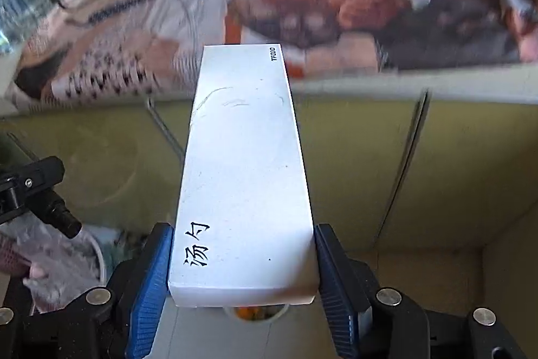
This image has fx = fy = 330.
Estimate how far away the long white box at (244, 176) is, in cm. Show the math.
Actual size ≈ 4.9 cm
Edge pixels: (182, 176), (306, 176)
Size in pixels = 306 - 182 = 124 px
Depth = focal length * actual size / size in pixels = 330 * 4.9 / 124 = 13.0 cm
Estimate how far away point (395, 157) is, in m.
0.403
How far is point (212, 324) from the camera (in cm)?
83.2
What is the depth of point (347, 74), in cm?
26.6
